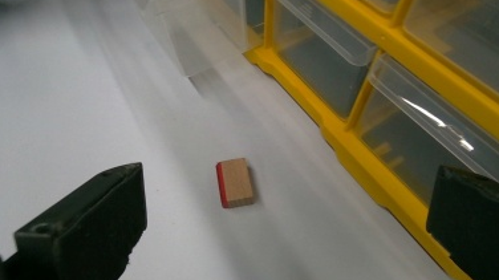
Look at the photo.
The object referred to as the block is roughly 0.038 metres long.
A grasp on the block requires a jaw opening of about 0.026 metres.
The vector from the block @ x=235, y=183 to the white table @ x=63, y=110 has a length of 0.193 metres.
